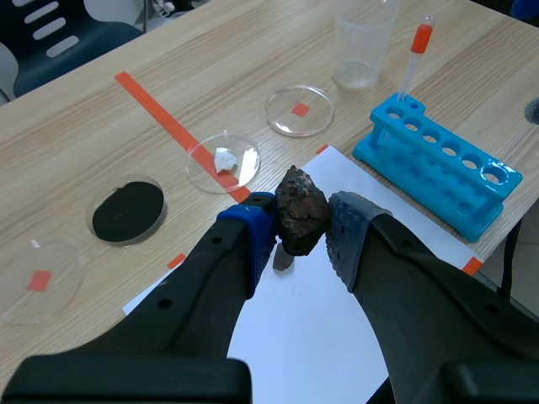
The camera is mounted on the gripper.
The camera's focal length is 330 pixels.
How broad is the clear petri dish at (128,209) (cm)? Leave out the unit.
8.7

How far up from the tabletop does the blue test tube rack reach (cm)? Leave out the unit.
7.3

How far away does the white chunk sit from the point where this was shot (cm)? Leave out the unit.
38.6

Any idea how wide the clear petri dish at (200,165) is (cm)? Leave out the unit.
9.1

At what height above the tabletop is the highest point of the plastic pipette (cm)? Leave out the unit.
15.7

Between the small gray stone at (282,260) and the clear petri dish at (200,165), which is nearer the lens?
small gray stone

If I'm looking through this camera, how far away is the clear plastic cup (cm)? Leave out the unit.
37.6

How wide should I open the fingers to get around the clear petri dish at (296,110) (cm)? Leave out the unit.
9.0

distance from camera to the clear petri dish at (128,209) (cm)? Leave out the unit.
36.8

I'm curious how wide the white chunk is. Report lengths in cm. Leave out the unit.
2.6

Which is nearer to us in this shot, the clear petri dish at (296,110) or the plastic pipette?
plastic pipette

